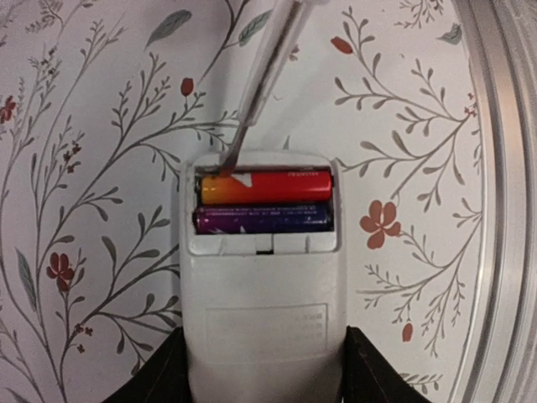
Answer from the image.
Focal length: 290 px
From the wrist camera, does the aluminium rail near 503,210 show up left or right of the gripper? right
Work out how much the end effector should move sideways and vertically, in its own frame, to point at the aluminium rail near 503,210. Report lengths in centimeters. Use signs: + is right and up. [12.1, 3.3]
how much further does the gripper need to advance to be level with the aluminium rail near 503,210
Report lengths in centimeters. 3.6
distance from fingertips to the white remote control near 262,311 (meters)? 0.021
